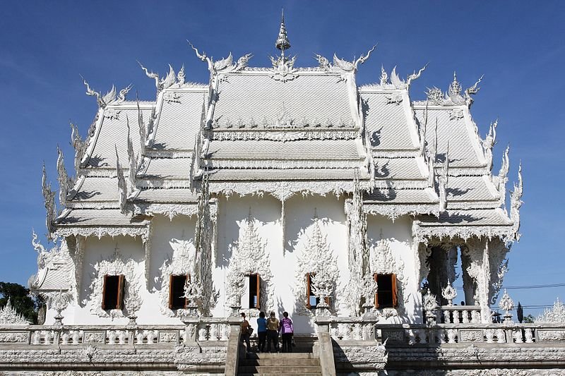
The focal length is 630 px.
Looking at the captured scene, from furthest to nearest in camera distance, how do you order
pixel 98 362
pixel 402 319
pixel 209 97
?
pixel 209 97 > pixel 402 319 > pixel 98 362

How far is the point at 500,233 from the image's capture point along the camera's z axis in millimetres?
18344

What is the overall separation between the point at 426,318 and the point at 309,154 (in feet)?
19.3

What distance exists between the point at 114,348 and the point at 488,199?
38.9ft

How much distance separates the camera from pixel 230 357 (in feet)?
41.9

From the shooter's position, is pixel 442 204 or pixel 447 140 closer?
pixel 442 204

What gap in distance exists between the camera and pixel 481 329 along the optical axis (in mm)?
15672

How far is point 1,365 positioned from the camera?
15.3 meters

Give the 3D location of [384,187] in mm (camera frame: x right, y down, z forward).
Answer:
(3028, -21, 18719)

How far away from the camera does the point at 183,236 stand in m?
18.8

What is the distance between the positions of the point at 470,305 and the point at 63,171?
1270 centimetres

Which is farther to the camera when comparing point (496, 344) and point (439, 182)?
point (439, 182)

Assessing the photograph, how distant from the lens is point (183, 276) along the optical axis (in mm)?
18406

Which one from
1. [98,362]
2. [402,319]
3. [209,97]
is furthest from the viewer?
[209,97]

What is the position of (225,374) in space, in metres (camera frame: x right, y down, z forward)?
(-1.12, 3.66, 12.39)

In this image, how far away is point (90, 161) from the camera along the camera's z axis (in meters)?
20.5

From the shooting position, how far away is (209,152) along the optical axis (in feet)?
63.4

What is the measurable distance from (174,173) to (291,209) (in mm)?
3771

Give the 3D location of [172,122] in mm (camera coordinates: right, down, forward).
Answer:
(-3730, -2231, 21422)

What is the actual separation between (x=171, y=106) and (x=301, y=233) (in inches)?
284

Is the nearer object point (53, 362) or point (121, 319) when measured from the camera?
point (53, 362)

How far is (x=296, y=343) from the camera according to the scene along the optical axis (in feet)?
55.1

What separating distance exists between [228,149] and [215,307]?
4.89 m
